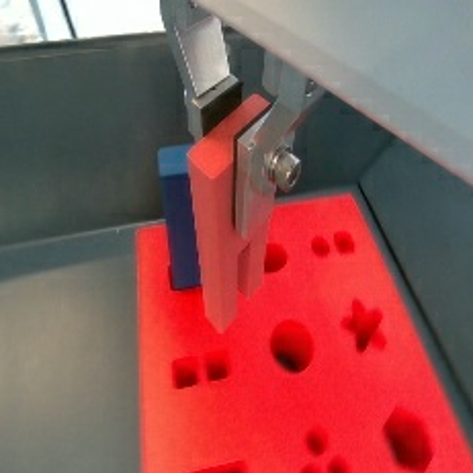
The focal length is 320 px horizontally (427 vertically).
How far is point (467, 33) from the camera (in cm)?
5.7
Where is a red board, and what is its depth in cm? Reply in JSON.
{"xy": [322, 402], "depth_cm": 24.0}
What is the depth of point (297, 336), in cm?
27.8
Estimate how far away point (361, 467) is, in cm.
22.0
